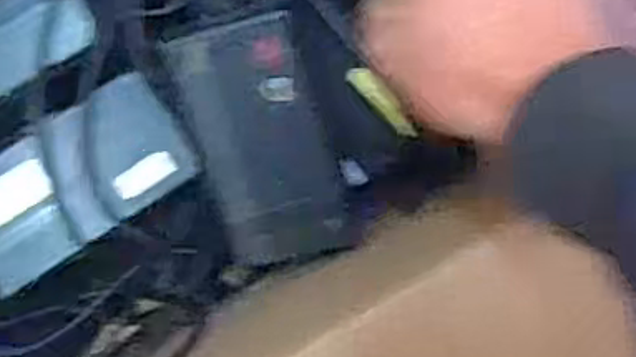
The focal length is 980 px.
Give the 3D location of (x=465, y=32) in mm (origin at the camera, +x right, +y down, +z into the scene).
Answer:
(61, -61, 406)

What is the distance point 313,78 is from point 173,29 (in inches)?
3.75

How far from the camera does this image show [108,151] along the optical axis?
62.3cm

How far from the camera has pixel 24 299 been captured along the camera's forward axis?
0.643 meters

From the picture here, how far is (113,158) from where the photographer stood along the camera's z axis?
2.046 feet

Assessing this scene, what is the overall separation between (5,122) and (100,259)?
11.3cm

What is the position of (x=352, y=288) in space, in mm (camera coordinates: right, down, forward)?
(20, 65, 590)

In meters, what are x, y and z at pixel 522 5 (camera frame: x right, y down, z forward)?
(0.082, -0.070, 0.399)

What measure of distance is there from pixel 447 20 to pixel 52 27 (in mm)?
306

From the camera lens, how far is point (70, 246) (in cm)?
62.4

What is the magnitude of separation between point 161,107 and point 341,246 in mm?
153

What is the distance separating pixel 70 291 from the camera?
657 millimetres

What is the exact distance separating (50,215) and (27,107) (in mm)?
71

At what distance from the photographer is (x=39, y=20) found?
616mm

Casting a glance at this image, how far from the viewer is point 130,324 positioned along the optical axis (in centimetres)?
67.3

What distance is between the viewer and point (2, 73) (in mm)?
618

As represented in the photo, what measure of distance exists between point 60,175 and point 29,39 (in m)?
0.090

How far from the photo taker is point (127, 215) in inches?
24.59
